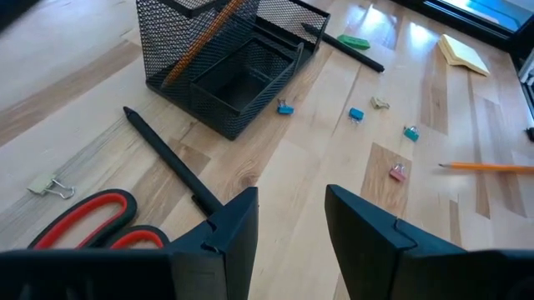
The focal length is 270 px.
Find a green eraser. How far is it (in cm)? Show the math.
Pixel: (353, 42)
Edge pixels: (337, 38), (369, 46)
Span in pixels = √((369 − 337)² + (46 − 38)²) = 33 px
True span ≈ 5.2 cm
Depth = focal length × true span / span in pixels = 270 × 5.2 / 33 = 42.5 cm
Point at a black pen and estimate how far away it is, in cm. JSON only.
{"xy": [204, 199], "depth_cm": 20.3}
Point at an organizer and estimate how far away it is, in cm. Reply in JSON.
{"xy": [253, 53], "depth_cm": 29.9}
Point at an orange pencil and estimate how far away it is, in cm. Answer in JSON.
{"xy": [462, 166], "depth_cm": 30.1}
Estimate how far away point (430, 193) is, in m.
0.268
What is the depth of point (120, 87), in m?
0.254
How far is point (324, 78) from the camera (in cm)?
34.1
